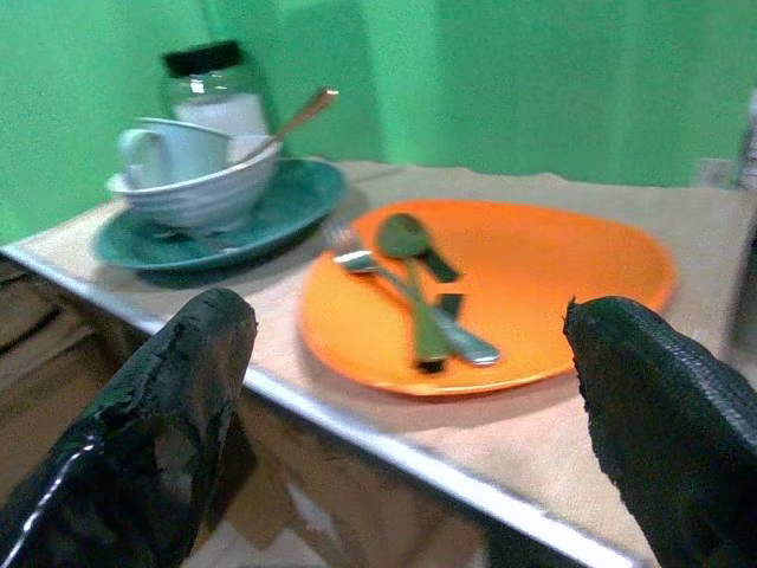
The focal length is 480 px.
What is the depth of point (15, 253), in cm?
50.9
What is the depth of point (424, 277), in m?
0.312
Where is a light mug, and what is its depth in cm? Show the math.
Position in the image: (163, 153)
Endpoints: (120, 153), (227, 153)
Span in pixels = 227 - 120 = 107 px
Actual span: about 8.3 cm
Depth = focal length * actual span / span in pixels = 480 * 8.3 / 107 = 37.2 cm
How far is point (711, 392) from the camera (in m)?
0.063
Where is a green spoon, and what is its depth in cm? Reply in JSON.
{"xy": [403, 237], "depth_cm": 35.0}
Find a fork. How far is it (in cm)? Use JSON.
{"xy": [353, 255], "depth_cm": 33.9}
